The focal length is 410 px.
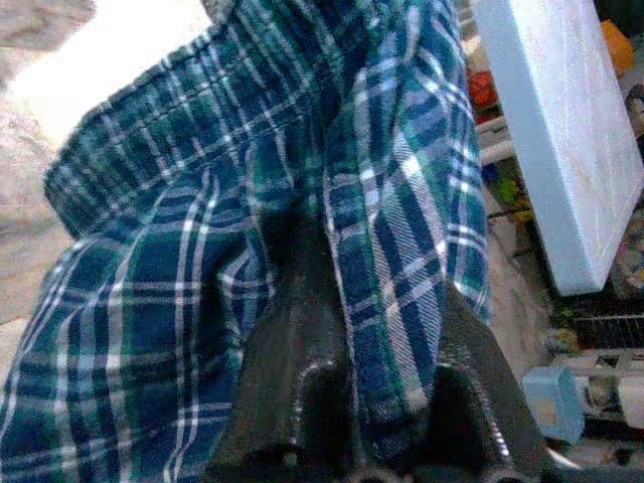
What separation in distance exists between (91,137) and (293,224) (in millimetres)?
68

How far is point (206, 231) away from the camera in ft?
0.320

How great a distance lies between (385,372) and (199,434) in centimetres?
5.4

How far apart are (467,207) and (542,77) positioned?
0.473 meters

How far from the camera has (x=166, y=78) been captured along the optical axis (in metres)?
0.104

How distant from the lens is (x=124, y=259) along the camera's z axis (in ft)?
0.332

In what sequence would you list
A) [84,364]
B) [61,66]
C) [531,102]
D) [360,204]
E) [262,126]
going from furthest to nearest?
[61,66], [531,102], [262,126], [84,364], [360,204]

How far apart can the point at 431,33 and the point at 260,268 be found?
62 millimetres

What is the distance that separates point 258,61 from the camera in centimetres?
10.3

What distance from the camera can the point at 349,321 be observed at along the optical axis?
0.061 m

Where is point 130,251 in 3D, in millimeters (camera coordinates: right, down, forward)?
(-48, 3, 101)

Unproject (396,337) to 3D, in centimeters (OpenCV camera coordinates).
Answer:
(1.1, 1.4, 5.8)

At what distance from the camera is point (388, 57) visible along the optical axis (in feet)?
0.259

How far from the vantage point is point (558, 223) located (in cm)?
48.7

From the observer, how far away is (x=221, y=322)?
0.312 feet

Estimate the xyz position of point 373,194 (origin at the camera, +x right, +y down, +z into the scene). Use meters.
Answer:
(0.008, -0.007, 0.066)

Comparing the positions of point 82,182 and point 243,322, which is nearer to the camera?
point 243,322

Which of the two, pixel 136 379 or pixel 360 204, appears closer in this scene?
pixel 360 204

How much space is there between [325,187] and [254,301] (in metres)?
0.034

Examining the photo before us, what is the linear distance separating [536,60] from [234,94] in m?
0.490

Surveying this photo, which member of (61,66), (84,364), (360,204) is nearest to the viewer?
(360,204)

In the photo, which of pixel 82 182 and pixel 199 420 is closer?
pixel 199 420

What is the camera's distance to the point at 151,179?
115 millimetres
